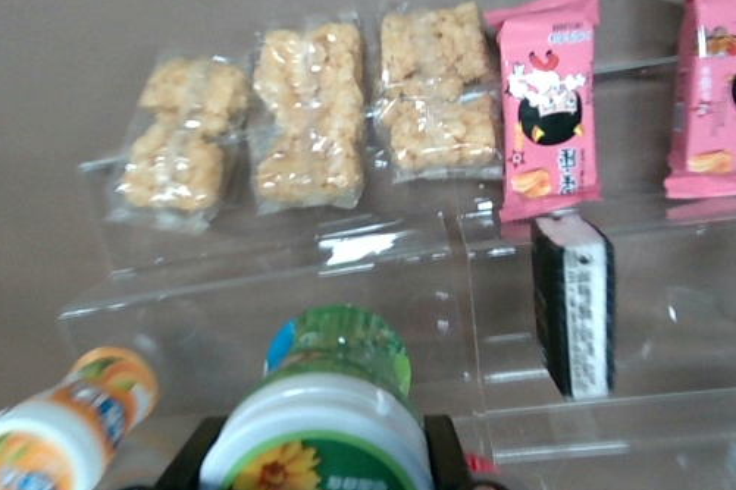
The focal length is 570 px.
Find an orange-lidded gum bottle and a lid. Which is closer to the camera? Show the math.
Orange-lidded gum bottle: at (60, 429), depth ≈ 25.7 cm
Lid: at (318, 489), depth ≈ 11.9 cm
Compare the depths: 11.9 < 25.7
Answer: lid
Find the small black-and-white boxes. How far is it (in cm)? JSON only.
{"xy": [573, 305], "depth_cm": 24.9}
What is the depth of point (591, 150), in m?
0.307
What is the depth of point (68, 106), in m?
0.389
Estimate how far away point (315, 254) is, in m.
0.391
